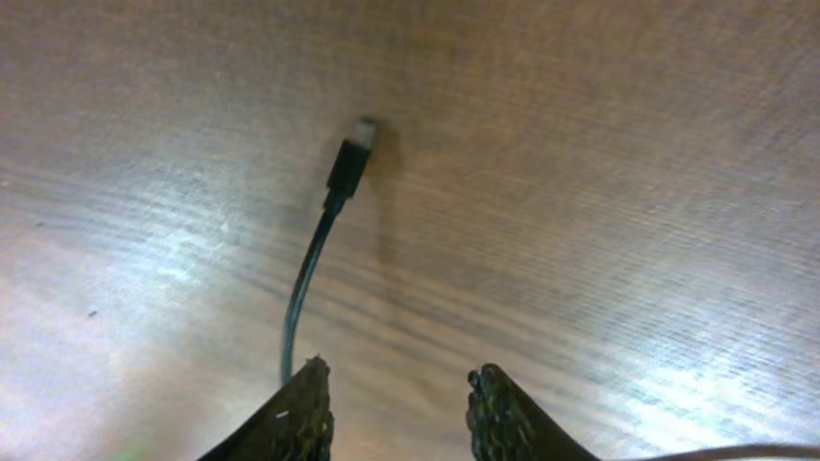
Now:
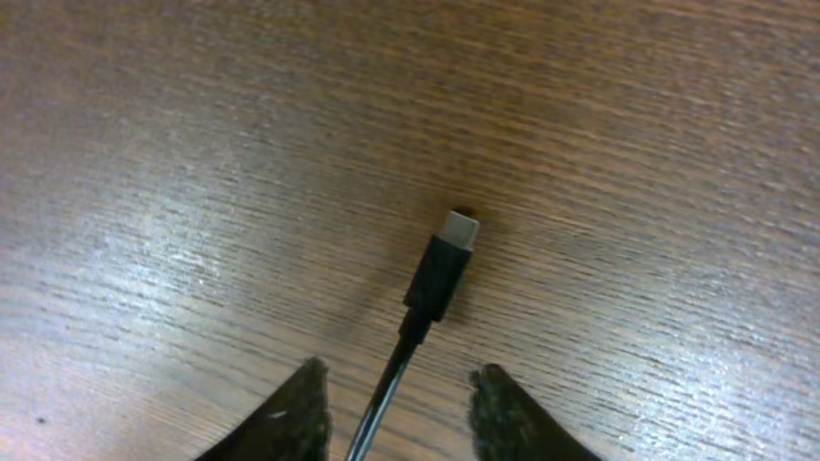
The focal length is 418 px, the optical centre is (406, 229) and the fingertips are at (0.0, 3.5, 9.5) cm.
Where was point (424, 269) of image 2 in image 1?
[338, 165]
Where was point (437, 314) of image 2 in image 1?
[348, 195]
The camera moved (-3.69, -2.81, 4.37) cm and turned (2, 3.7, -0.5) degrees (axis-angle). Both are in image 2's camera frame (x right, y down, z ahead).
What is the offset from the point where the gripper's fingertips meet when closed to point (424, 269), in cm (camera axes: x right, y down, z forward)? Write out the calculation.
In image 1: (338, 165)
Lens distortion: small
Corrected for the turn = (338, 165) rotated by (-2, -3.7, 0.5) degrees = (311, 178)
Shift in x = 311 − 424 = -113 px
Pixels from centre = 311 − 406 = -95 px
Depth = (focal length × move right − pixels from centre × move ahead) ÷ shift = (418 × (-3.69) − (-95) × 4.37) ÷ (-113) = (-1542.42 − (-415.15)) ÷ (-113) = -1127.27 ÷ (-113) = 10.0 cm
Right of the camera = (x − centre x) × depth ÷ focal length = (424 − 406) × 10.0 ÷ 418 = 0.4 cm
Down from the camera = (y − centre y) × depth ÷ focal length = (269 − 229) × 10.0 ÷ 418 = 1.0 cm
From the fingertips = (right, down, depth) − fingertips = (0.4, 1.0, 10.0) − (0.0, 3.5, 9.5) = (0.4, -2.5, 0.5) cm
Between the fingers? no
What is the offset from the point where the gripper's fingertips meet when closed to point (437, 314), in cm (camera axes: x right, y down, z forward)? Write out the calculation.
In image 1: (348, 195)
Lens distortion: small
Corrected for the turn = (348, 195) rotated by (-2, -3.7, 0.5) degrees = (321, 209)
Shift in x = 321 − 437 = -116 px
Pixels from centre = 321 − 406 = -85 px
Depth = (focal length × move right − pixels from centre × move ahead) ÷ shift = (418 × (-3.69) − (-85) × 4.37) ÷ (-116) = (-1542.42 − (-371.45)) ÷ (-116) = -1170.97 ÷ (-116) = 10.1 cm
Right of the camera = (x − centre x) × depth ÷ focal length = (437 − 406) × 10.1 ÷ 418 = 0.7 cm
Down from the camera = (y − centre y) × depth ÷ focal length = (314 − 229) × 10.1 ÷ 418 = 2.1 cm
From the fingertips = (right, down, depth) − fingertips = (0.7, 2.1, 10.1) − (0.0, 3.5, 9.5) = (0.7, -1.4, 0.6) cm
Between the fingers? maybe
